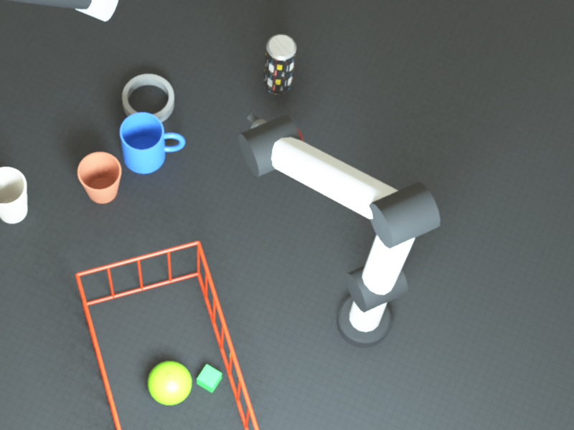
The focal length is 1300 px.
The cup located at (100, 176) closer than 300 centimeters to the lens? Yes.
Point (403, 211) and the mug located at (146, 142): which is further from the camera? The more distant is the mug located at (146, 142).
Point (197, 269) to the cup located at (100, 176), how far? Close to 26 centimeters.
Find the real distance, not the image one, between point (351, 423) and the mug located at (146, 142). 63 centimeters or so.
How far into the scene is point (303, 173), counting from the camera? Roughly 188 centimeters from the viewpoint.
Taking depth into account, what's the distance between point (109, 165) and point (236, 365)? Around 47 centimeters.
